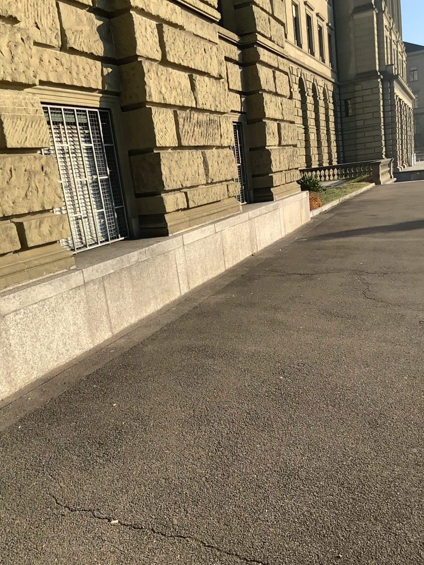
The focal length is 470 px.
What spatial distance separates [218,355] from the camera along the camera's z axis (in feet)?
12.5

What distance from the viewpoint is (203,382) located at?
11.0 feet

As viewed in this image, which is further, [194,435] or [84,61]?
[84,61]

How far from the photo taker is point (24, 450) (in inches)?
106

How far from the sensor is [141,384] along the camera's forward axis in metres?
3.39

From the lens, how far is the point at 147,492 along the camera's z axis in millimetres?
2248

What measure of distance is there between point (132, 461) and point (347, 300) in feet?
9.95

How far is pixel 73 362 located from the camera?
12.6 feet

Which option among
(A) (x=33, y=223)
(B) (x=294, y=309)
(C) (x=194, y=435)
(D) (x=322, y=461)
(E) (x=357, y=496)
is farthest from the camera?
(B) (x=294, y=309)

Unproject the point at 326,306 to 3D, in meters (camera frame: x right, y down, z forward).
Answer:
(1.16, 0.30, 4.70)

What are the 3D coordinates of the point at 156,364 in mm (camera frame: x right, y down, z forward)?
(-429, 695, 3725)

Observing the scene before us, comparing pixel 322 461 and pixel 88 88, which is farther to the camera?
pixel 88 88

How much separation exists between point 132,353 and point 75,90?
104 inches

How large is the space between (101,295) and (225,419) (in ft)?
6.44

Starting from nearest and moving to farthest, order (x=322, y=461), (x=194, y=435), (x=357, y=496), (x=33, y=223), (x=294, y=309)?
(x=357, y=496), (x=322, y=461), (x=194, y=435), (x=33, y=223), (x=294, y=309)

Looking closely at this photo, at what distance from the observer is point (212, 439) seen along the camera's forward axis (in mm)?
2629

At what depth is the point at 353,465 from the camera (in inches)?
90.7

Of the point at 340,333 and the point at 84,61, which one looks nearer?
the point at 340,333

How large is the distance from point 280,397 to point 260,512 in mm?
1017

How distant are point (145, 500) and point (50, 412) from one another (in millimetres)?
1166

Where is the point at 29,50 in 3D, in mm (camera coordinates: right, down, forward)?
(-1465, -1814, 3787)

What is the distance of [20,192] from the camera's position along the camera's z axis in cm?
372

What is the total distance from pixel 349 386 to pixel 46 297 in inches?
92.9
